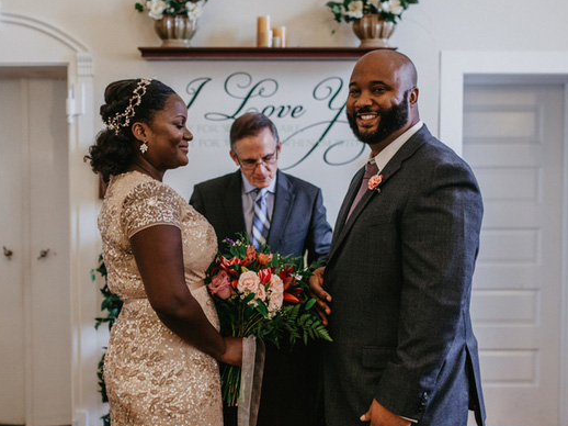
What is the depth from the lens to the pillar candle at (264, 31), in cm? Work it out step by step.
Edges: (264, 15), (264, 47)
Actual size across the view ~ 18.1 cm
Size in the image = 47 - 15 = 32 px
Focal length ~ 610 px
Distance = focal length * actual size / size in the image = 610 * 18.1 / 32 = 345.0 cm
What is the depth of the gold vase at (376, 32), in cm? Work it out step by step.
Edges: (351, 26), (396, 26)
Actual size across the view ~ 24.9 cm
Size in the image = 396 - 351 = 45 px
Distance = focal length * actual size / size in the image = 610 * 24.9 / 45 = 337.5 cm
